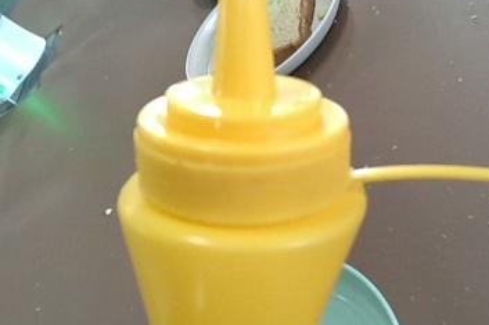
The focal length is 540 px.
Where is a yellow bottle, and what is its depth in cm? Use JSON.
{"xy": [243, 201], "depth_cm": 8.4}
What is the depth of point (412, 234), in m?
0.360
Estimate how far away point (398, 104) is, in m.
0.431
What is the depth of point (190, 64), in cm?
60.5
